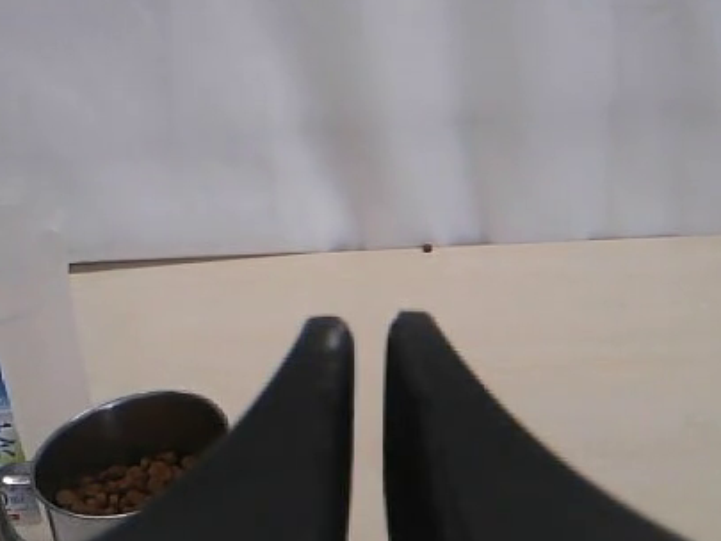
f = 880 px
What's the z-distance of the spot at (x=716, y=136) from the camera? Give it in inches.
Close to 26.4 in.
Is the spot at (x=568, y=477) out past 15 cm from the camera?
No
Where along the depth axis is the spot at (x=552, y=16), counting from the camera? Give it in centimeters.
Around 62.6 cm.
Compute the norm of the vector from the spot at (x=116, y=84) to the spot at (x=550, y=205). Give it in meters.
Roughly 0.354 m in a straight line.
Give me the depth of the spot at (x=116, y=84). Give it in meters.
About 0.661 m from the camera.
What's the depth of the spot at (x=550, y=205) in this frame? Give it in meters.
Looks like 0.702 m.
